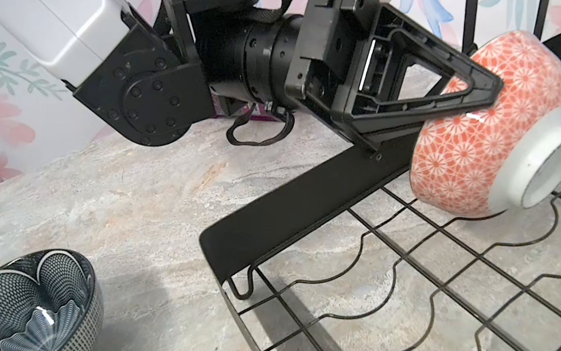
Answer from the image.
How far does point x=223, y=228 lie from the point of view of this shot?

Roughly 0.279 m from the viewpoint.

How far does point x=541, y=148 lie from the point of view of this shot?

Roughly 0.205 m from the viewpoint.

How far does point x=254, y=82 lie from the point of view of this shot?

Roughly 0.277 m from the viewpoint.

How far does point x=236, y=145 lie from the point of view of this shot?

Roughly 0.488 m from the viewpoint.

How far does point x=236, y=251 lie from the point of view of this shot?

Roughly 0.293 m from the viewpoint.

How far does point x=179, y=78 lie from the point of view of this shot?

Roughly 0.265 m from the viewpoint.

